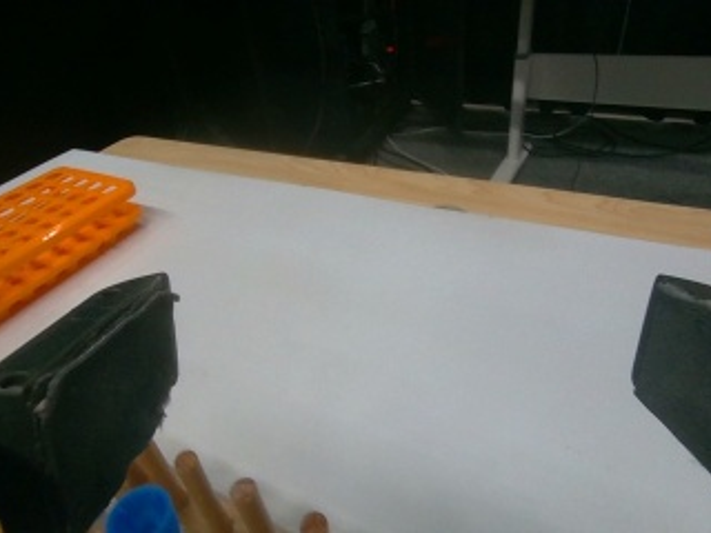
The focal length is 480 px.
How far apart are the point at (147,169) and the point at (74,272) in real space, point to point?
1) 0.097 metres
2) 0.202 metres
2
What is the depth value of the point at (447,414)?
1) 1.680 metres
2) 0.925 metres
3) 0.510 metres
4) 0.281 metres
4
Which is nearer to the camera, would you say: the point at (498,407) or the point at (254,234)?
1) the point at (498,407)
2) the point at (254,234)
1
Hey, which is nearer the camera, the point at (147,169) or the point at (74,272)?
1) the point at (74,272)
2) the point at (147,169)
1
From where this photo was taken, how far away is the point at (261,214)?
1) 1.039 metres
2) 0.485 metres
2
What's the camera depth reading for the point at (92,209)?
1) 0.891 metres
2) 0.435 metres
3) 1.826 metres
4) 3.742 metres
2
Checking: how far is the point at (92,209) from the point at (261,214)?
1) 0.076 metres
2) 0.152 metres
2
